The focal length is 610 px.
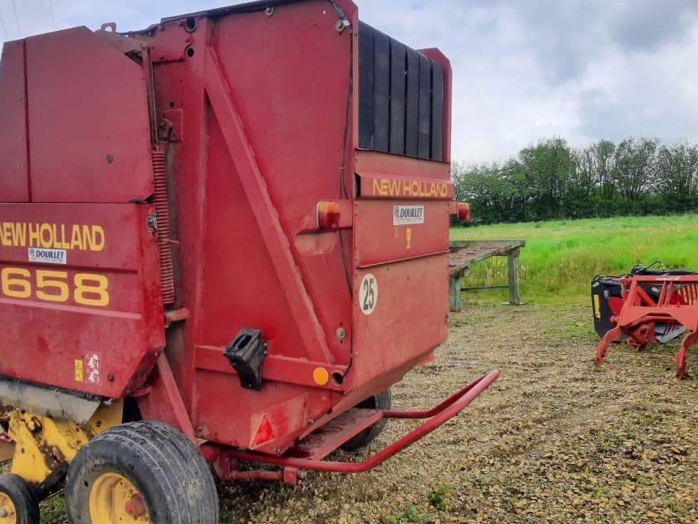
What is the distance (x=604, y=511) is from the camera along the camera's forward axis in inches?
136

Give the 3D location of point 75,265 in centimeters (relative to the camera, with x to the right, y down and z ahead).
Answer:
(-141, 2, 317)

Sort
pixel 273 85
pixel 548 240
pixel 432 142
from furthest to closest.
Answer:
pixel 548 240
pixel 432 142
pixel 273 85

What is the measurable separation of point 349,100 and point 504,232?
99.6ft

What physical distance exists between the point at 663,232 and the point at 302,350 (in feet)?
72.9

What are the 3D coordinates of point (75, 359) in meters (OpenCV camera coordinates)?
(-1.43, 0.51, 3.22)

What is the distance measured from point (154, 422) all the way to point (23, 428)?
1.05 meters

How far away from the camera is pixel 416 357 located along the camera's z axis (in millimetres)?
3562

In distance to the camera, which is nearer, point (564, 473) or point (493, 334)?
point (564, 473)

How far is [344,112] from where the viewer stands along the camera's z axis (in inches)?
109

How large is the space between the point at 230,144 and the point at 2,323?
1764mm

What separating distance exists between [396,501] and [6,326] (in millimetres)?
2485

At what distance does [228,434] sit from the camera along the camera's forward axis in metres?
3.20

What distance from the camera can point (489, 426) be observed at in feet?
16.0

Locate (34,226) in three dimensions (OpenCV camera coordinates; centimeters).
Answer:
(-170, -19, 332)

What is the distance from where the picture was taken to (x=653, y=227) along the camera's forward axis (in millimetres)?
28701

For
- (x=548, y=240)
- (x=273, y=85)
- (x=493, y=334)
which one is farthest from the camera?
(x=548, y=240)

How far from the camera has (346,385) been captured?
2.85m

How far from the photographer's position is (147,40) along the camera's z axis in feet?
10.6

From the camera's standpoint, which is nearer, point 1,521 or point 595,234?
point 1,521

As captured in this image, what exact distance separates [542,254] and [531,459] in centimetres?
1170

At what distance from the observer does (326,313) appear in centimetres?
289

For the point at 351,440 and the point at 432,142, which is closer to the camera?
the point at 432,142
